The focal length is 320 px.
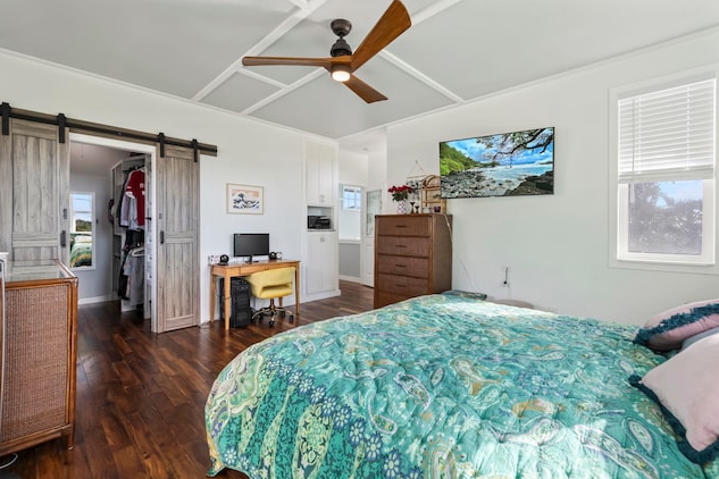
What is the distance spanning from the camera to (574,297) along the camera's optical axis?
3.07 m

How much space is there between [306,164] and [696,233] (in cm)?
457

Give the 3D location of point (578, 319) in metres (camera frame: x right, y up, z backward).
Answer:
(1.31, -0.48, -1.93)

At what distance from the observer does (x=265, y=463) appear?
1243 millimetres

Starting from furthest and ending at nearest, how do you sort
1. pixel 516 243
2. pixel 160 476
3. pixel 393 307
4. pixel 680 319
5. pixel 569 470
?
pixel 516 243
pixel 393 307
pixel 160 476
pixel 680 319
pixel 569 470

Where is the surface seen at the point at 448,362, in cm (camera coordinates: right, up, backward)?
(35, -48, -126)

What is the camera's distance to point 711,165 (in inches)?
97.6

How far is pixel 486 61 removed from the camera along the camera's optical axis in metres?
2.89

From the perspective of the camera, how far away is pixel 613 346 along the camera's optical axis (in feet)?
4.76

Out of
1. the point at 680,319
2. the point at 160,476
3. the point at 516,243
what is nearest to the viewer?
the point at 680,319

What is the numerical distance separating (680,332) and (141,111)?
472cm

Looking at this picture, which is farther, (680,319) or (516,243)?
(516,243)

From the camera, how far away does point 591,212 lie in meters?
2.97

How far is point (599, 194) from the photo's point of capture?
9.61 ft

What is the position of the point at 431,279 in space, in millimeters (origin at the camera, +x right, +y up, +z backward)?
(783, -441, -3547)

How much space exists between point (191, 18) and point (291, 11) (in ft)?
2.45

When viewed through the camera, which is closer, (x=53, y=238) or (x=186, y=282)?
(x=53, y=238)

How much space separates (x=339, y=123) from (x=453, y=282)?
8.85 ft

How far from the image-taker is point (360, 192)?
7.19 meters

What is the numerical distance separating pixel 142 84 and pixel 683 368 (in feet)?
15.0

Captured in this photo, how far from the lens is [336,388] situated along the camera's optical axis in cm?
112

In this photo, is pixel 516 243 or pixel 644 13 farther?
pixel 516 243

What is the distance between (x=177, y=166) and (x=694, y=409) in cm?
446
